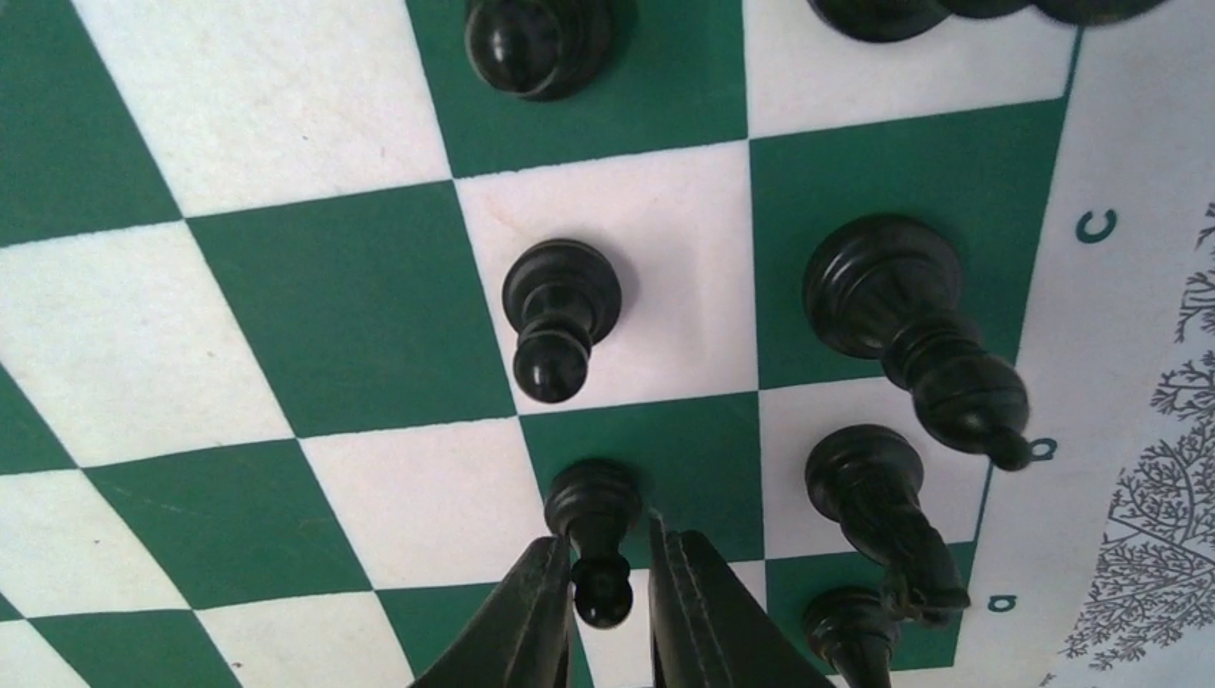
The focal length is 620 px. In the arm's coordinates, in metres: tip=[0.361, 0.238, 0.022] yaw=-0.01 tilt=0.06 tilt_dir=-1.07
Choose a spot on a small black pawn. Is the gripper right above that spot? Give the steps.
Small black pawn: at (592, 505)
Going straight down, the gripper lands at: (622, 568)
Gap right in the picture ~ -0.004 m
Gap up in the picture ~ 0.008 m
Picture right, in the arm's axes = (cos(yaw), sin(yaw)) = (cos(-0.01), sin(-0.01)) = (1.000, -0.010)
Picture up, in the arm's axes = (-sin(yaw), cos(yaw)) = (0.010, 1.000)
Move = gap right * picture right + gap up * picture up = -0.004 * (1.000, -0.010) + 0.008 * (0.010, 1.000) = (-0.004, 0.008) m
Goal = tip + move = (0.361, 0.238) + (-0.004, 0.008) = (0.357, 0.246) m
Length of the move = sqrt((-0.004)**2 + 0.008**2) = 0.009 m
Lined up (within 0.02 m)? 0.009 < 0.02, so yes
